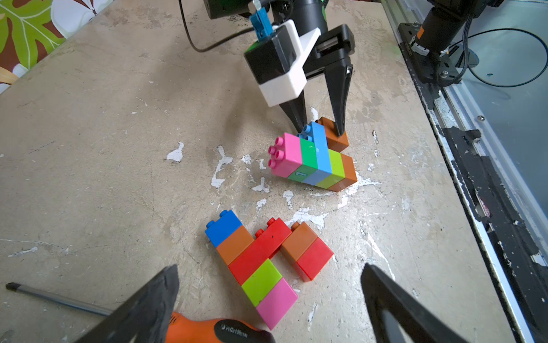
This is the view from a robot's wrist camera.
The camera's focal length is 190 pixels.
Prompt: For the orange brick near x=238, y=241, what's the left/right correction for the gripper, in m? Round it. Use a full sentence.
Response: In the left-right direction, the orange brick near x=238, y=241 is displaced from the claw by 0.03 metres left.

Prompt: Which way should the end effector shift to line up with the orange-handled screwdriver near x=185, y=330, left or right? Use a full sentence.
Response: Measured against the claw, the orange-handled screwdriver near x=185, y=330 lies left.

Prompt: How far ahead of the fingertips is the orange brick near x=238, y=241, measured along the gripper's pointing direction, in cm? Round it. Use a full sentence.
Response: The gripper's remaining advance to be level with the orange brick near x=238, y=241 is 7 centimetres.

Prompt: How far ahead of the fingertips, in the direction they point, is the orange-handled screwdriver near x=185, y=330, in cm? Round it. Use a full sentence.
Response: Along the gripper's pointing direction, the orange-handled screwdriver near x=185, y=330 lies ahead of the fingertips by 2 centimetres.

